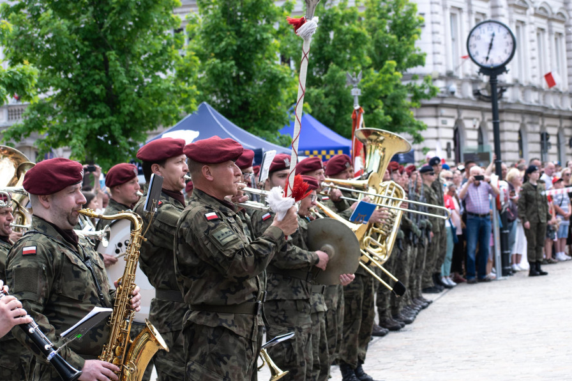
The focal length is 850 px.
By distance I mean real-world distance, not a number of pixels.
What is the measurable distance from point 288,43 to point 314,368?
17055mm

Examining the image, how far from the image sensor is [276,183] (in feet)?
23.4

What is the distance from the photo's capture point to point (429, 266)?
1567 cm

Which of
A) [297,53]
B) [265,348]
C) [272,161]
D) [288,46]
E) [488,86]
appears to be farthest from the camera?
[488,86]

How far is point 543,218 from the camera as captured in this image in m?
18.4

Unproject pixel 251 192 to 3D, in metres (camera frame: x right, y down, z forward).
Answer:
(-0.21, 0.01, 5.26)

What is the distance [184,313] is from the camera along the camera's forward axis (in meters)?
5.47

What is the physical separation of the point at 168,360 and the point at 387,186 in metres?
4.51

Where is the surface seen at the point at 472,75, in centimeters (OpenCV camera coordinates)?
(895, -549, 4052)

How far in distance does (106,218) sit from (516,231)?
1604cm

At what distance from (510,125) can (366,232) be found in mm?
35201

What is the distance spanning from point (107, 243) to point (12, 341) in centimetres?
140

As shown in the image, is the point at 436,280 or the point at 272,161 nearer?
the point at 272,161

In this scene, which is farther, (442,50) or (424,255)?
(442,50)

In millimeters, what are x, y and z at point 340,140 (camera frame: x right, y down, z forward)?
(1189, -1077, 18424)

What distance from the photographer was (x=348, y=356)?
8247 millimetres

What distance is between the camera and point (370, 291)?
8.95 m

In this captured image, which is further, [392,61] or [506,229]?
[392,61]

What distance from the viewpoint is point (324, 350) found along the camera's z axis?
7080mm

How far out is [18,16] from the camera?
56.0 feet

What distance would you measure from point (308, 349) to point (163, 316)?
4.39 ft

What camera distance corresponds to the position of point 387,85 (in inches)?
1191

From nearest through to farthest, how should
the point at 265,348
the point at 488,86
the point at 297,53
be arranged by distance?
the point at 265,348
the point at 297,53
the point at 488,86
